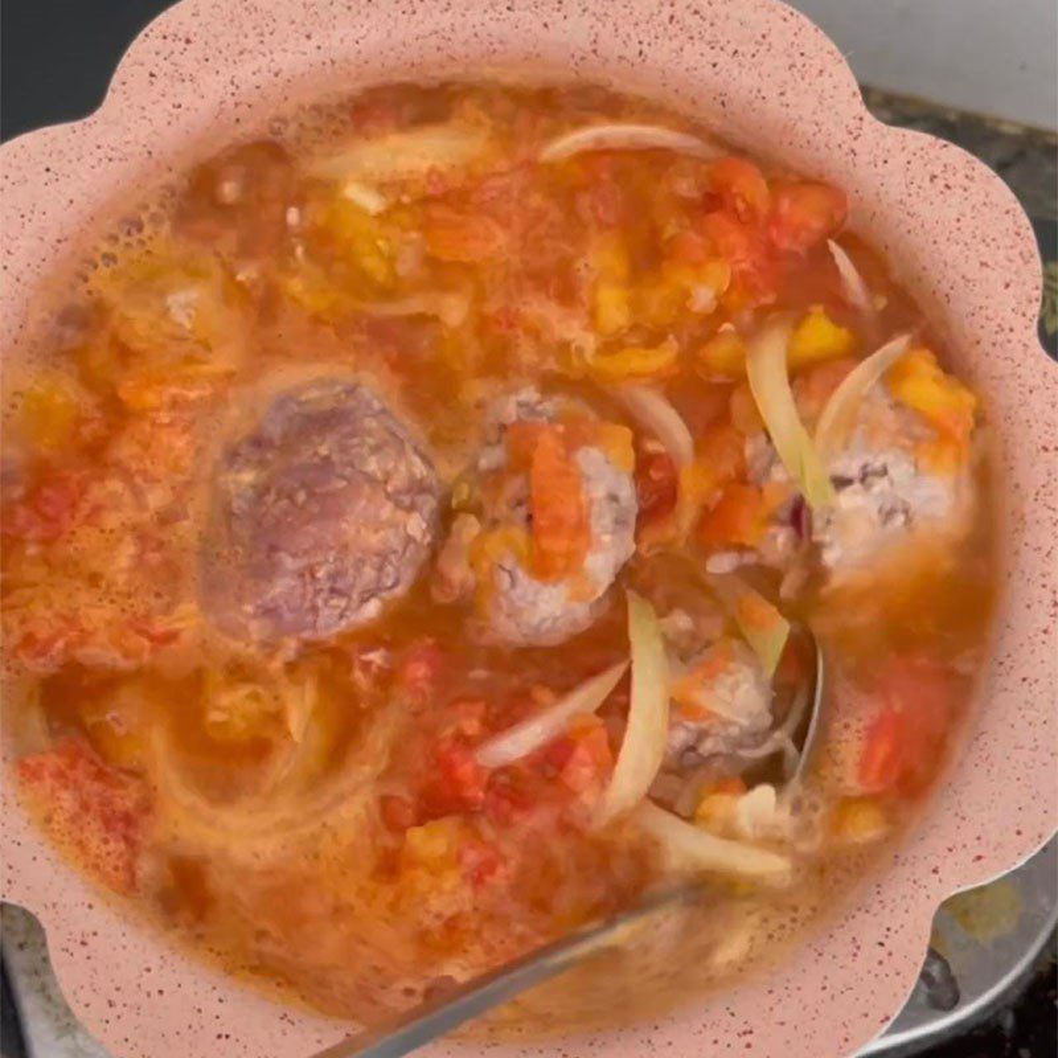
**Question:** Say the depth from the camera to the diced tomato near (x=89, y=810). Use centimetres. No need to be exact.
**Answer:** approximately 38 cm

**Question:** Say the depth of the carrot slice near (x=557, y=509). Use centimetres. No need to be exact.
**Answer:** approximately 37 cm

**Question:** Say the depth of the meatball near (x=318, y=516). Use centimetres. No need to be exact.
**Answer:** approximately 37 cm

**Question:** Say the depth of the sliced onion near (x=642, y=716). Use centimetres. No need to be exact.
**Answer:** approximately 38 cm

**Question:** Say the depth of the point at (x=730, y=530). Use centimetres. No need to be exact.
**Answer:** approximately 38 cm

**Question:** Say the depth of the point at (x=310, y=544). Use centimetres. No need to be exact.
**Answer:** approximately 37 cm

